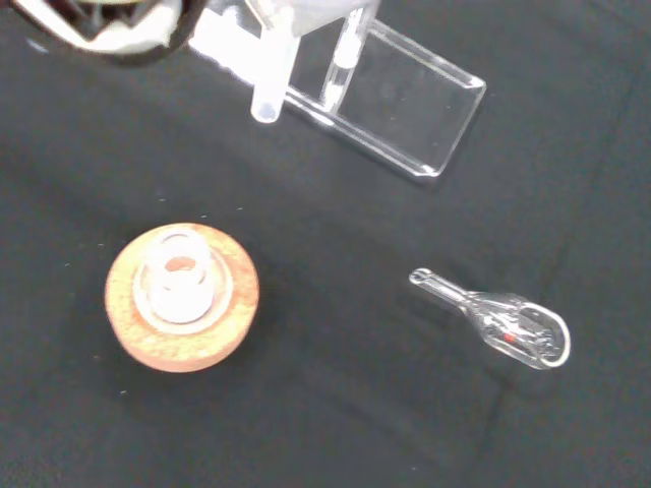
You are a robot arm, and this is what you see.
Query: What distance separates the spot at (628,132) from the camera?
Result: 49.3cm
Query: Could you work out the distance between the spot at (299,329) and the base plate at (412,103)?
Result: 19.3cm
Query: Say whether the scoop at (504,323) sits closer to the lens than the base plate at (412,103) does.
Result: Yep
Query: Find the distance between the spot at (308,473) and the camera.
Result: 34.5cm
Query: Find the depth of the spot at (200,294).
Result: 32.6cm
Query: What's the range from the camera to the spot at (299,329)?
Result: 37.4cm
